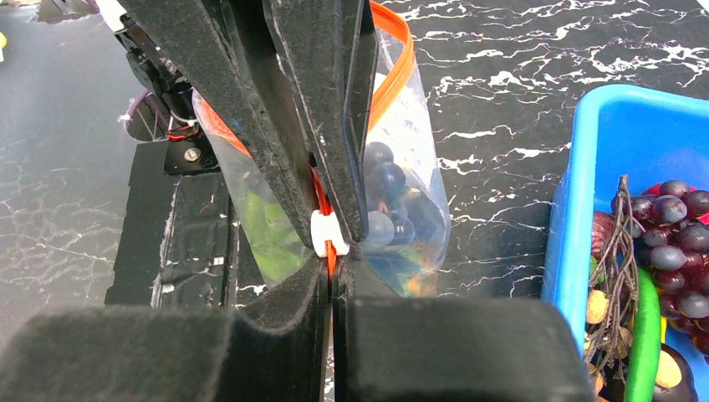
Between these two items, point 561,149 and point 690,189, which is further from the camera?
point 561,149

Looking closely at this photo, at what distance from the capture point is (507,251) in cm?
37.1

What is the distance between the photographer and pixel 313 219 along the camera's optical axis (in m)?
0.114

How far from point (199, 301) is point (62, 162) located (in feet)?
0.907

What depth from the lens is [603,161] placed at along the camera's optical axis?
0.350 m

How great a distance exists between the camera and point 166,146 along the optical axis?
45.5 centimetres

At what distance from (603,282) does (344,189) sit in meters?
0.256

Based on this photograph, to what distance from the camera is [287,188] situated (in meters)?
0.108

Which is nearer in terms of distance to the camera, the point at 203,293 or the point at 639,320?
the point at 639,320

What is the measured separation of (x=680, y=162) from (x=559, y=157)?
0.112m

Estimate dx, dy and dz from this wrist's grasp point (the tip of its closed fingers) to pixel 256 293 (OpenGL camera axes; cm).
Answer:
(-9.0, -7.1, -21.1)

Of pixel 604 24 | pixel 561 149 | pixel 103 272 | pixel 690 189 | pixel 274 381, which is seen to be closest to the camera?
pixel 274 381

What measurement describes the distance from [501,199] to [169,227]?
369 millimetres

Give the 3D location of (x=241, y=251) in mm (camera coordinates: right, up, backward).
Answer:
(-120, -50, -383)

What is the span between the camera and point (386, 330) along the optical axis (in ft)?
0.112

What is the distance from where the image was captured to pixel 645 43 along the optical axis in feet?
1.686

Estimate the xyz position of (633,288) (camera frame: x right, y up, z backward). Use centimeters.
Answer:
(20.3, -6.1, -26.2)

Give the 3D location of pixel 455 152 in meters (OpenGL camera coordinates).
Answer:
(0.120, 0.063, -0.435)

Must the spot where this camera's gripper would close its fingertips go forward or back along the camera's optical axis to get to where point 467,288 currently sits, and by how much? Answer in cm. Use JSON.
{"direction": "forward", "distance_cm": 20.5}

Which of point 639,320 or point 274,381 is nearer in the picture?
point 274,381

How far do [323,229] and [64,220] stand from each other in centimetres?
43.8

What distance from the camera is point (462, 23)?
550mm

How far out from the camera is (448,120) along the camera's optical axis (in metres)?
0.459

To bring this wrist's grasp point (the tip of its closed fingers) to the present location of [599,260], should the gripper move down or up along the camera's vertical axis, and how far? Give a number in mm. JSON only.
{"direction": "down", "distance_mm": 25}

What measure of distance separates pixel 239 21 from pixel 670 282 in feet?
1.150

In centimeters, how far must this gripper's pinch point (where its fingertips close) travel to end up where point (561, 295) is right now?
16.2

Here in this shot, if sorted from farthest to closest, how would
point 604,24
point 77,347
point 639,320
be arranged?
point 604,24 > point 639,320 > point 77,347
